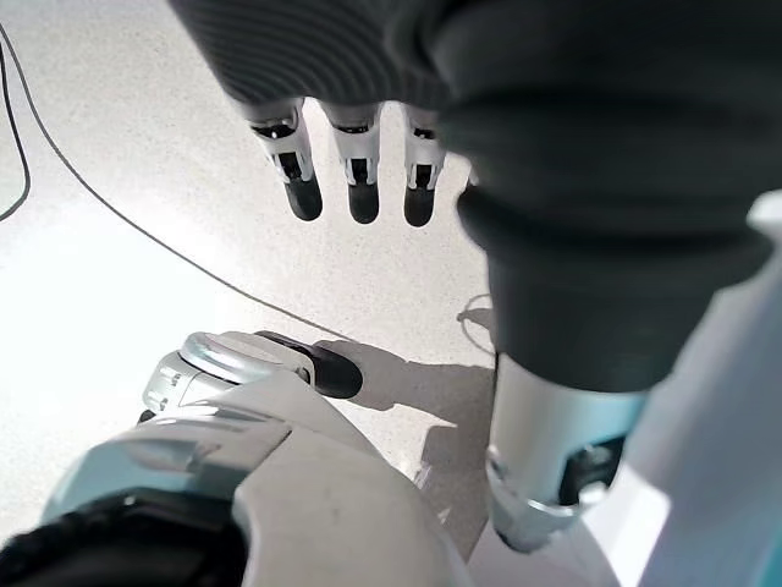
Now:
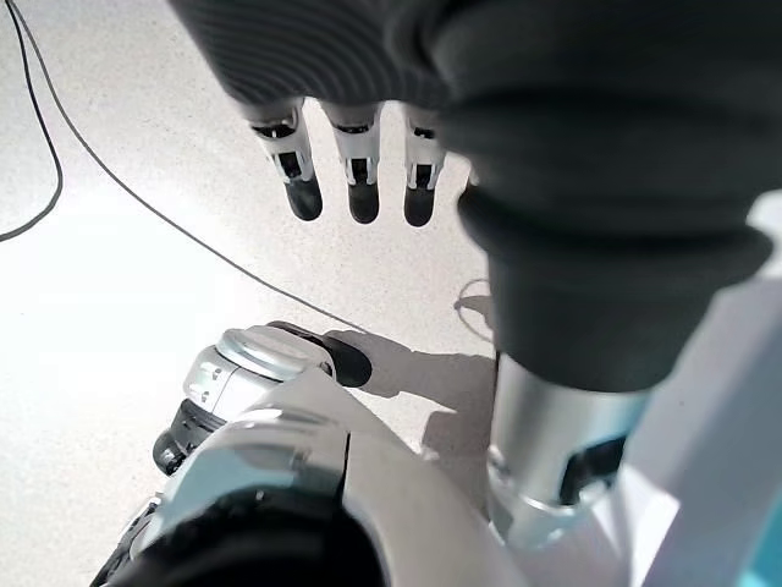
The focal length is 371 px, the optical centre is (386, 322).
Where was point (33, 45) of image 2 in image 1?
[13, 58]
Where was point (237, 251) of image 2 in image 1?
[221, 259]
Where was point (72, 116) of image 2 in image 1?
[51, 126]
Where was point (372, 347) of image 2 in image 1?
[362, 357]
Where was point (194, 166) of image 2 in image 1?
[177, 175]
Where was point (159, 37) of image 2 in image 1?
[142, 48]
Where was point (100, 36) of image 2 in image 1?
[83, 47]
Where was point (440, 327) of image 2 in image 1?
[433, 334]
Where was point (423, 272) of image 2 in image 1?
[414, 278]
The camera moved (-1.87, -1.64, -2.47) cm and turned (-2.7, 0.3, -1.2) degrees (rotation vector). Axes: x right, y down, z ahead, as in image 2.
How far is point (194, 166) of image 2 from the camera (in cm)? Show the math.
Same point in image 1: (177, 175)
Lens distortion: small
Without the rotation = (177, 175) rotated by (2.7, -0.3, 1.2) degrees = (173, 149)
Shift in x = 173 - 194 = -21 px
Pixels from centre = 173 - 386 = -213 px
Depth = (focal length × move right - pixels from centre × move ahead) / shift = (371 × (-1.87) - (-213) × (-2.47)) / (-21) = (-693.77 - 526.11) / (-21) = -1219.88 / (-21) = 58.1 cm
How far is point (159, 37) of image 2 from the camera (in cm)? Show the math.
Same point in image 1: (142, 48)
Lens distortion: small
Without the rotation = (142, 48) rotated by (2.7, -0.3, 1.2) degrees = (136, 14)
Shift in x = 136 - 159 = -23 px
Pixels from centre = 136 - 386 = -250 px
Depth = (focal length × move right - pixels from centre × move ahead) / shift = (371 × (-1.87) - (-250) × (-2.47)) / (-23) = (-693.77 - 617.5) / (-23) = -1311.27 / (-23) = 57.0 cm
